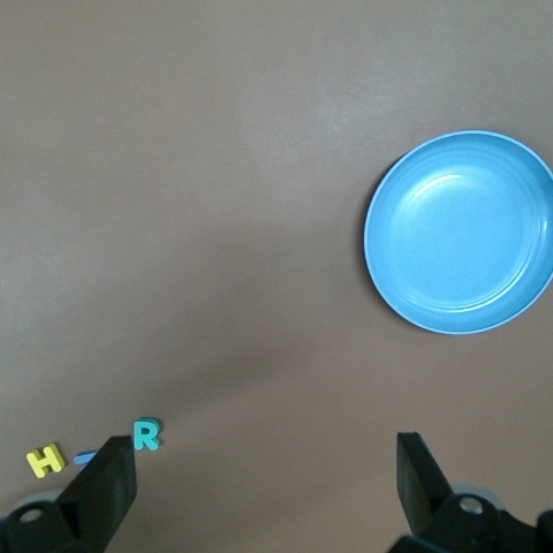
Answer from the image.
**Which direction along each gripper axis, and how far, to get the fingertips on the blue plate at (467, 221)?
(A) 186 mm to the left, 83 mm up, 294 mm forward
(B) 186 mm to the right, 83 mm up, 294 mm forward
(C) 186 mm to the left, 83 mm down, 294 mm forward
(D) 186 mm to the right, 83 mm down, 294 mm forward**
B

